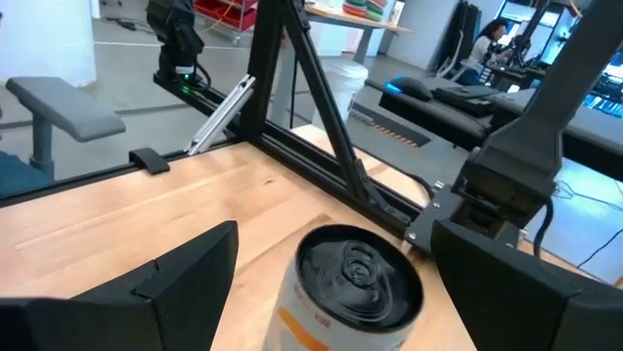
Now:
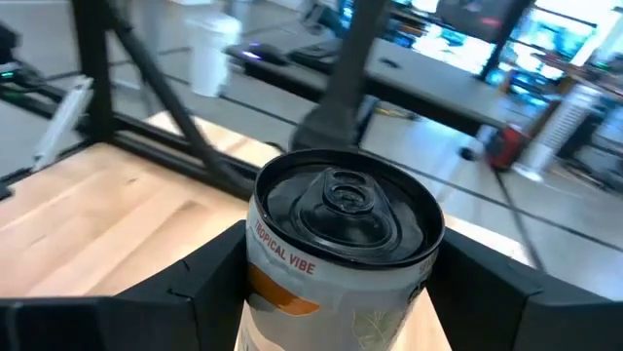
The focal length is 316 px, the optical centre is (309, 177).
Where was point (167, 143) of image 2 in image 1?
[307, 154]
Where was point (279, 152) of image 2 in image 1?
[420, 186]
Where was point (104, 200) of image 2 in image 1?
[242, 194]
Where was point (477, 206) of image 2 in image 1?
out of view
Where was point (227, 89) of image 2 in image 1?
hidden
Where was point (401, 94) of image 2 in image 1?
[582, 143]
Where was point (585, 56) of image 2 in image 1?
out of view
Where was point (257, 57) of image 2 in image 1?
[400, 90]
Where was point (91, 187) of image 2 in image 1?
[232, 179]
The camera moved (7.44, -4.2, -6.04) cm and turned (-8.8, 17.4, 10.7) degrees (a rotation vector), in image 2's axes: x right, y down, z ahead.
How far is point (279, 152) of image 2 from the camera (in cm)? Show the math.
Match in image 1: (420, 186)
Lens distortion: small
With the camera's turn undone = (420, 186) rotated by (8.8, -17.4, -10.7) degrees = (316, 127)
Parallax in x = 316 - 279 = 37 px
Pixels from centre = 316 - 309 = 7 px
Depth = (focal length · move right - pixels from centre · move ahead) / parallax = (316 · 7.44 - 7 · (-6.04)) / 37 = (2351.04 - (-42.28)) / 37 = 2393.32 / 37 = 64.7 cm
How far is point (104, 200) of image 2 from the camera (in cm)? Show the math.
Match in image 1: (242, 194)
Lens distortion: small
With the camera's turn undone = (242, 194) rotated by (8.8, -17.4, -10.7) degrees = (132, 168)
Parallax in y = 168 - 200 = -32 px
Pixels from centre = 168 - 177 = -9 px
Depth = (focal length · move down - pixels from centre · move ahead) / parallax = (316 · (-4.2) - (-9) · (-6.04)) / (-32) = (-1327.2 - 54.36) / (-32) = -1381.56 / (-32) = 43.2 cm
